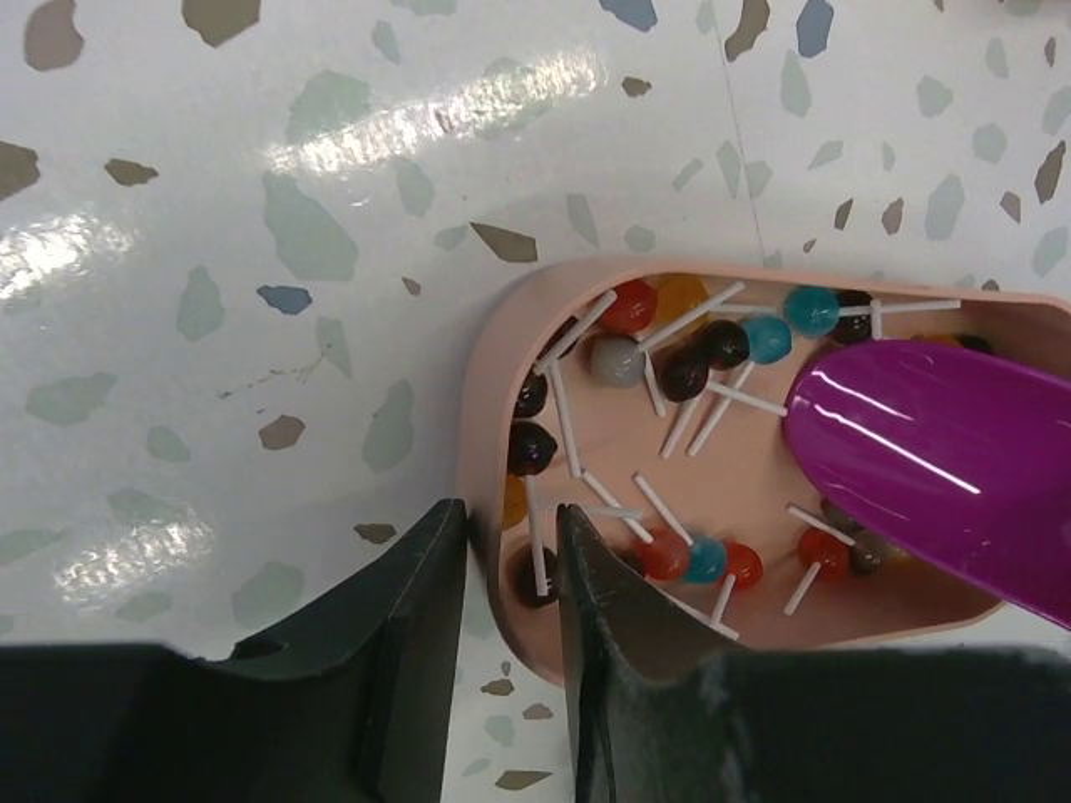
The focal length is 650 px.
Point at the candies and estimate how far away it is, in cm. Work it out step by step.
Position in the image: (725, 345)
Edges: (709, 324), (739, 365)
Apparent span = √((739 - 709)² + (365 - 324)²) = 51 px
True span ≈ 1.3 cm
Depth = focal length × true span / apparent span = 650 × 1.3 / 51 = 16.6 cm
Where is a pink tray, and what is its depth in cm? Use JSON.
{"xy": [489, 377], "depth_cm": 14.0}
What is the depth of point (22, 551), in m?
0.141
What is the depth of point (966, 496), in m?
0.182
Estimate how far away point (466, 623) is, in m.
0.186
